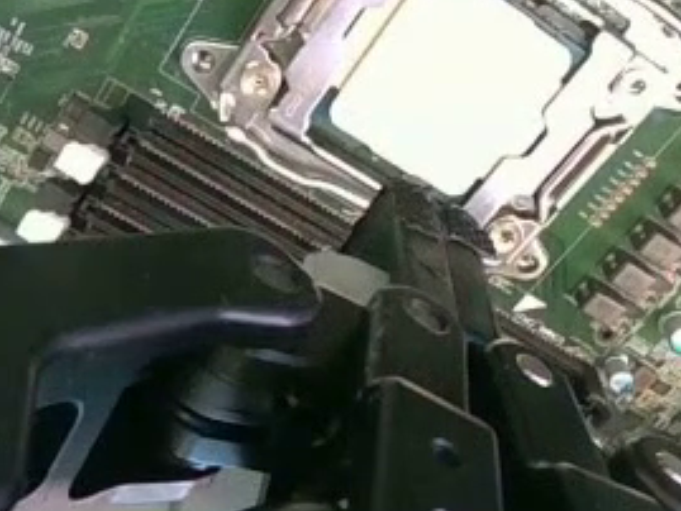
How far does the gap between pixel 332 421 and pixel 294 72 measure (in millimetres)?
126

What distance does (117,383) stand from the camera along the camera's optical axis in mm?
95

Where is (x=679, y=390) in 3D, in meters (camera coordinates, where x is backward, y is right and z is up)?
(-0.274, 0.093, -0.037)

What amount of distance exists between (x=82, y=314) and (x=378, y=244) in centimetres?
6.5

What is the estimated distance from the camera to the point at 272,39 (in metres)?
0.218

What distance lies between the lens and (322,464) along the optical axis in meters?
0.102

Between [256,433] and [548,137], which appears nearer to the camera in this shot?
[256,433]

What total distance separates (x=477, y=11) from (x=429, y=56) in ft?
0.045

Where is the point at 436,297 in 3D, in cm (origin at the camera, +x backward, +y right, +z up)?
(-13.3, 1.3, -0.6)

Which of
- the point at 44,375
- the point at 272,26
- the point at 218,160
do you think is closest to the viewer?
the point at 44,375

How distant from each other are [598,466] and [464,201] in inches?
5.29

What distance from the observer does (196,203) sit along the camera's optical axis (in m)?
0.243

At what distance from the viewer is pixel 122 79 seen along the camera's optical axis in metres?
0.229

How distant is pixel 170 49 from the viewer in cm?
22.6

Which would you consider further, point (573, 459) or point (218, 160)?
point (218, 160)

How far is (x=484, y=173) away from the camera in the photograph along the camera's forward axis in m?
0.233

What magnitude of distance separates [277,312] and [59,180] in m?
0.134

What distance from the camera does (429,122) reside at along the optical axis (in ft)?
0.740

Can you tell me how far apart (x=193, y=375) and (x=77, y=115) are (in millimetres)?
143

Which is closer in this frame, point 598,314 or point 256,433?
point 256,433

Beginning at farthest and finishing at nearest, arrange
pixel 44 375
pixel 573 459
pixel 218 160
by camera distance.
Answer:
pixel 218 160 → pixel 573 459 → pixel 44 375

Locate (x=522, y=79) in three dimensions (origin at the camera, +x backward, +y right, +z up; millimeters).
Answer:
(-220, 40, 38)

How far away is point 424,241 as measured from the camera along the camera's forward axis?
14.6 centimetres
